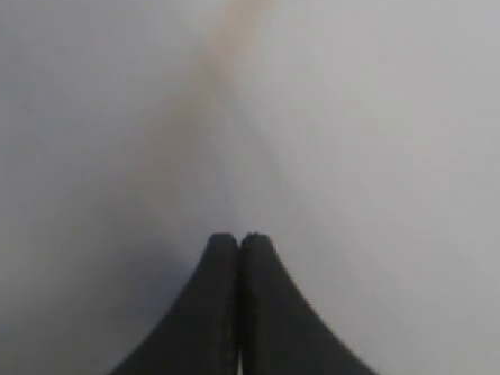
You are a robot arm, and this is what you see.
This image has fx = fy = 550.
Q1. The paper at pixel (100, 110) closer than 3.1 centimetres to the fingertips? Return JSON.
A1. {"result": false}

